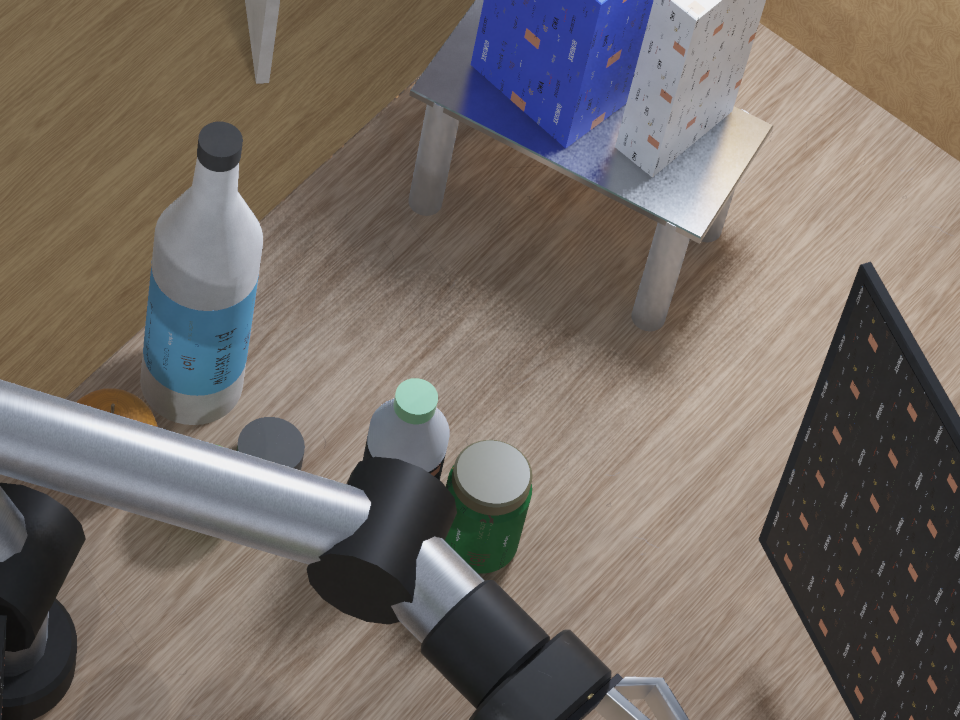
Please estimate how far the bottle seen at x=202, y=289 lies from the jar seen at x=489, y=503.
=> 25 centimetres
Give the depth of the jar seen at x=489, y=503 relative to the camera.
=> 268 centimetres
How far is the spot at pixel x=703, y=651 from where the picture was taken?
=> 275 centimetres
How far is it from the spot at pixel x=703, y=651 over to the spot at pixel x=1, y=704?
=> 52 centimetres
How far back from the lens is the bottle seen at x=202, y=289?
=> 265 centimetres
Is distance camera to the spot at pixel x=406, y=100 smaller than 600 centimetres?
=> yes
